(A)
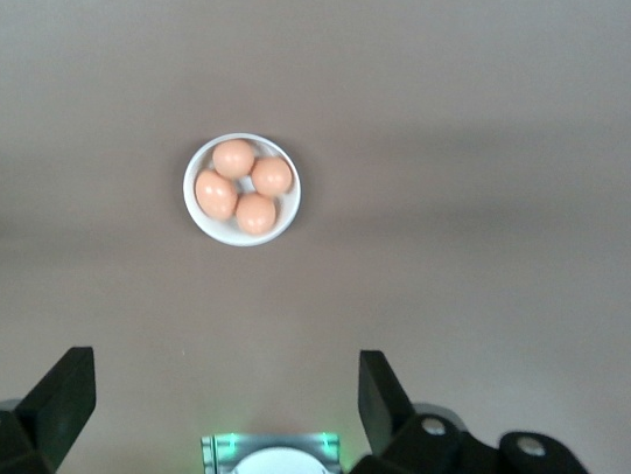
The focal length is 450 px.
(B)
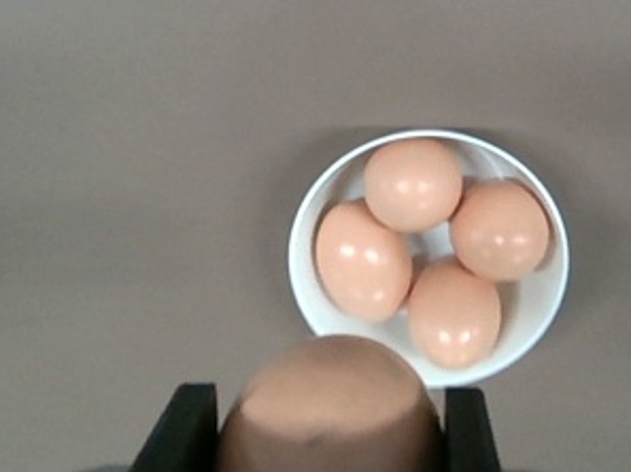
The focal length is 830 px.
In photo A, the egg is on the left.
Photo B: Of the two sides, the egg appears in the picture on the right.
